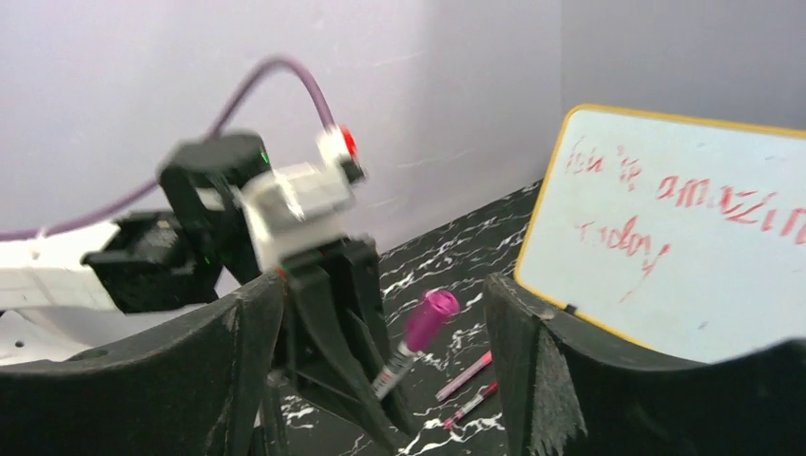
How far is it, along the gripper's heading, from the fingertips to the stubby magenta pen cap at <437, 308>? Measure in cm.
~1.3 centimeters
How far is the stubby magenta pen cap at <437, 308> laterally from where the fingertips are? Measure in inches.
0.9 inches to the right
